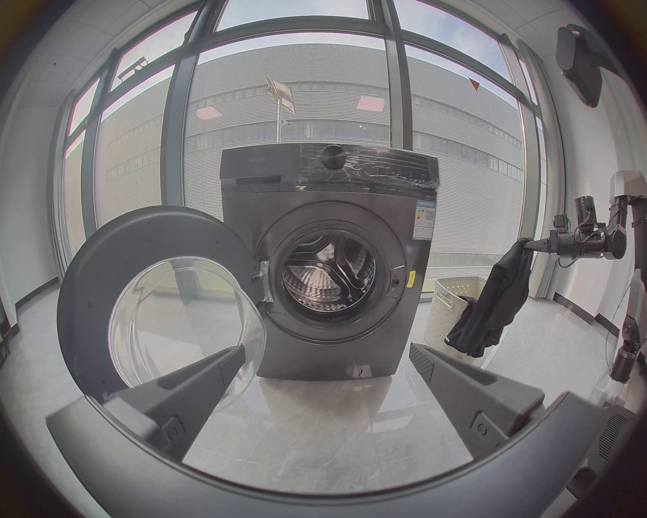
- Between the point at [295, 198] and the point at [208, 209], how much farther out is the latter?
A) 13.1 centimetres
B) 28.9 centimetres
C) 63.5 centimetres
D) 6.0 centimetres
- C
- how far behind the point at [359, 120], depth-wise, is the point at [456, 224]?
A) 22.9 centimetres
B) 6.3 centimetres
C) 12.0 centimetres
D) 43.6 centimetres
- A
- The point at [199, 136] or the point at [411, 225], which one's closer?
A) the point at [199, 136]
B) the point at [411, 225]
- B
